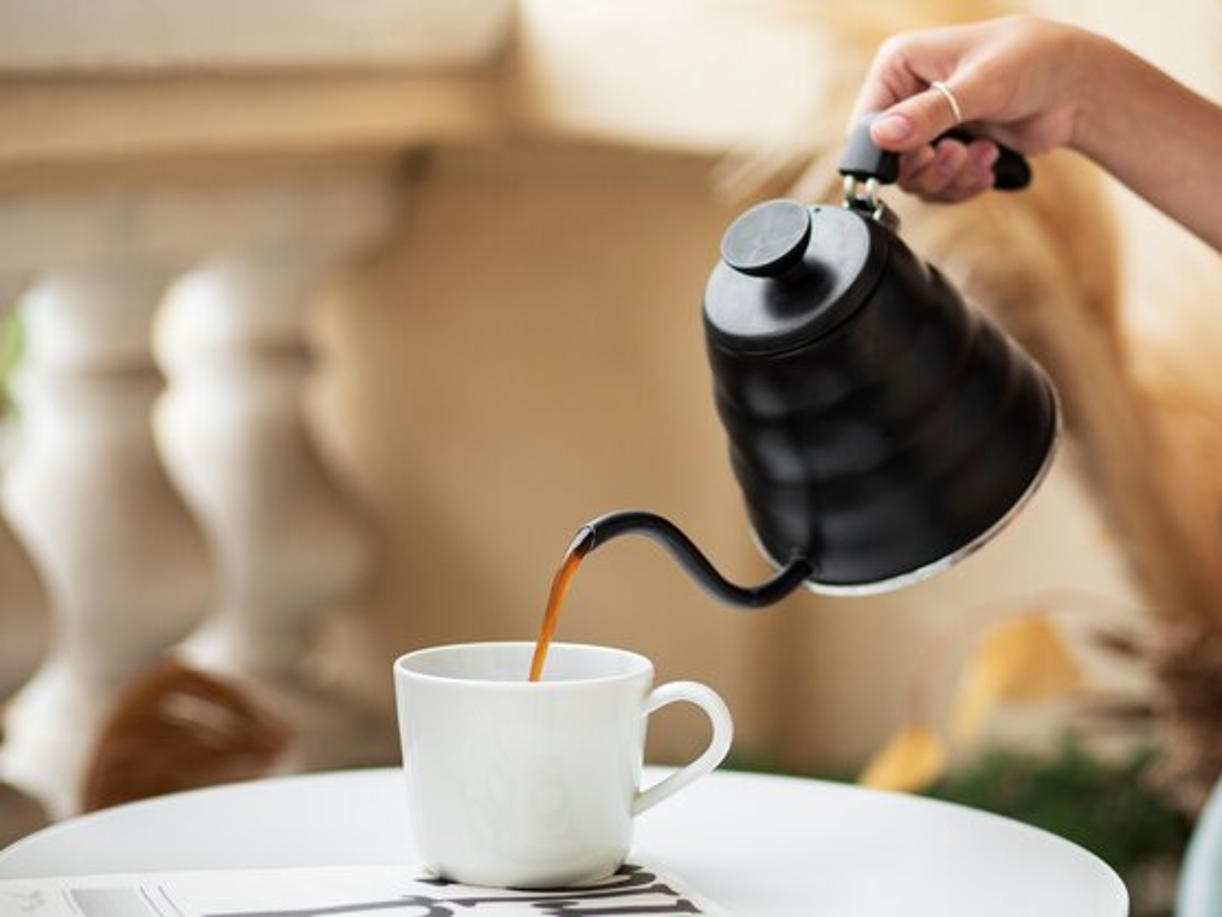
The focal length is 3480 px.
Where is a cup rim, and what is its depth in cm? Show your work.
Location: (541, 685)
Endpoints: (392, 665), (653, 667)
Size in the image = sqrt((653 - 392)**2 + (667 - 665)**2) = 261 px
True size ~ 10.4 cm
Depth = focal length * true size / size in the image = 3480 * 10.4 / 261 = 138.7 cm
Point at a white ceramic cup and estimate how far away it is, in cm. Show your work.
Location: (535, 757)
Endpoints: (407, 775), (728, 731)
Size in the image = sqrt((728 - 407)**2 + (775 - 731)**2) = 324 px
True size ~ 12.5 cm
Depth = focal length * true size / size in the image = 3480 * 12.5 / 324 = 134.3 cm
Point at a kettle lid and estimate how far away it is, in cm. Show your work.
Location: (790, 275)
Endpoints: (706, 324), (880, 225)
Size in the image = sqrt((880 - 706)**2 + (324 - 225)**2) = 200 px
True size ~ 7.9 cm
Depth = focal length * true size / size in the image = 3480 * 7.9 / 200 = 137.5 cm
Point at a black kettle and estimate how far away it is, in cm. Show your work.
Location: (858, 399)
Endpoints: (858, 126), (871, 592)
Size in the image = sqrt((871 - 858)**2 + (592 - 126)**2) = 466 px
True size ~ 18.6 cm
Depth = focal length * true size / size in the image = 3480 * 18.6 / 466 = 138.9 cm
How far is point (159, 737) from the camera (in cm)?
192.1
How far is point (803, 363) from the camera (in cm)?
135.7
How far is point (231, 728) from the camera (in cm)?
196.1
